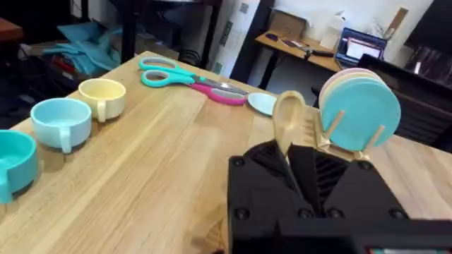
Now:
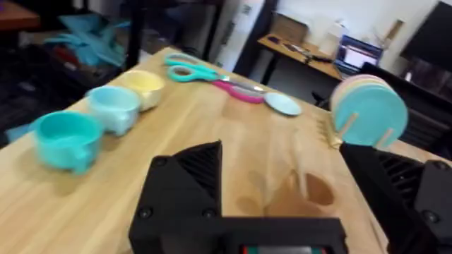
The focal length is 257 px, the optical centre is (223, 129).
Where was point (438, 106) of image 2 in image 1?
[445, 97]
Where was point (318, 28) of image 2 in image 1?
[318, 22]
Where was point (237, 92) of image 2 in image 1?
[216, 95]
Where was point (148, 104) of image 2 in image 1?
[105, 115]
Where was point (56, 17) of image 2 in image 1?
[56, 28]
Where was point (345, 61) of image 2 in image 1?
[347, 54]
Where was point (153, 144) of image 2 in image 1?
[109, 158]
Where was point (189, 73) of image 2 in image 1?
[165, 77]
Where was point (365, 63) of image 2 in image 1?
[364, 55]
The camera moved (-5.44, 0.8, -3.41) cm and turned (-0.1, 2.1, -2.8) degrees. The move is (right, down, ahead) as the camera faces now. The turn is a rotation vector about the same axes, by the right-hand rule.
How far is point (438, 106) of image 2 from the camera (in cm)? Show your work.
In image 1: (445, 97)
Lens distortion: small
Without the rotation = (445, 97) rotated by (0.1, -2.1, 2.8) degrees = (430, 108)
Disparity in x = 430 - 438 = -8 px, too small to triangulate
Depth by eye ≈ 92.0 cm
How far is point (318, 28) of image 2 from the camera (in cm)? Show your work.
In image 1: (318, 22)
Lens distortion: small
Without the rotation = (318, 22) rotated by (0.1, -2.1, 2.8) degrees = (313, 27)
Disparity in x = 313 - 318 = -5 px, too small to triangulate
Depth by eye ≈ 196.8 cm
